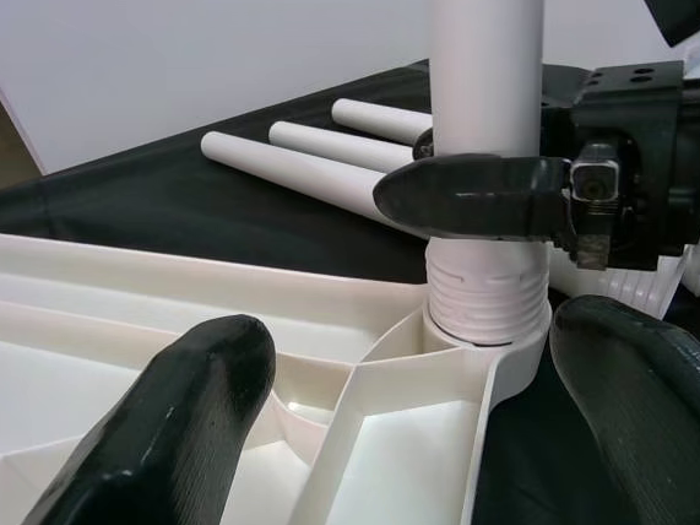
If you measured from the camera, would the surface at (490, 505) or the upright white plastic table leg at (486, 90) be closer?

The upright white plastic table leg at (486, 90)

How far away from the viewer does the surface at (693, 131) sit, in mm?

Around 130 mm

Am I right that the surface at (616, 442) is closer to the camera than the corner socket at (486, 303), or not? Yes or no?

Yes

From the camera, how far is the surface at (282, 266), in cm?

Around 33.1 cm

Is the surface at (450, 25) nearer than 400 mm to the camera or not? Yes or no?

Yes

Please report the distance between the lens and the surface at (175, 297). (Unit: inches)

Around 12.1 in

